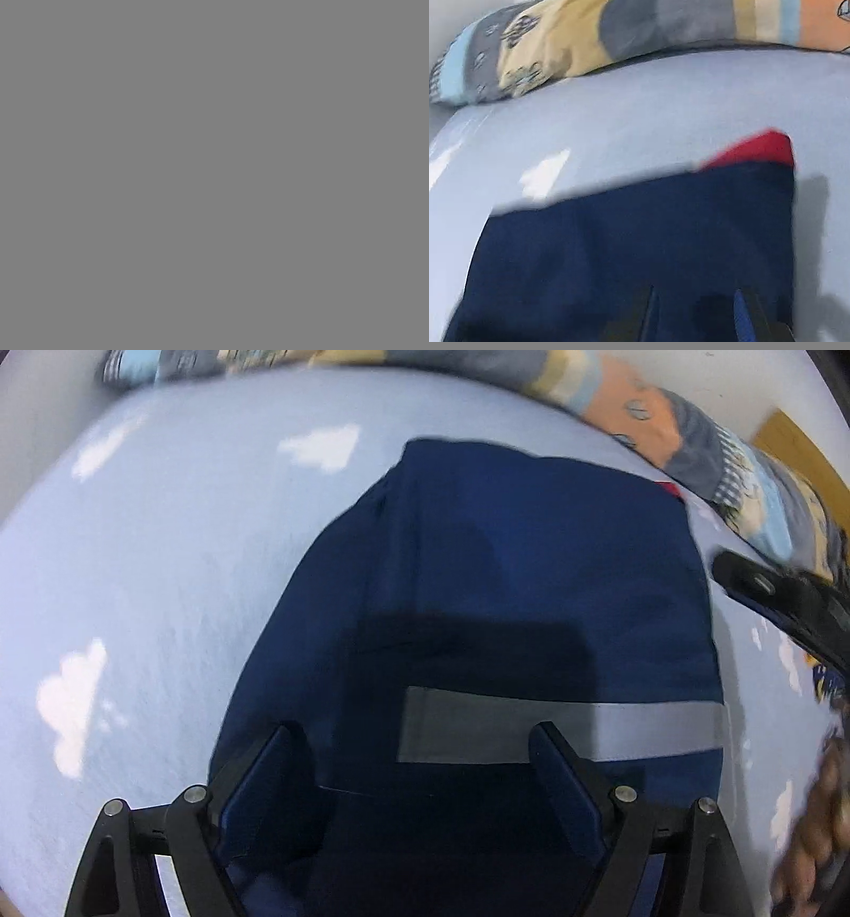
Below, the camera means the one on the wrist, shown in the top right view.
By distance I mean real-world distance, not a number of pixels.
point <790, 49> to point <637, 3> dist	9.2 inches
depth of point <669, 13>	17.0 inches
more distant of point <650, 10> / point <766, 13>	point <650, 10>
nearer the camera, the long patchwork pillow at <789, 5> or point <637, 3>	the long patchwork pillow at <789, 5>
measured depth of point <615, 153>	14.3 inches
foreground pick, point <790, 49> vs point <443, 71>	point <790, 49>
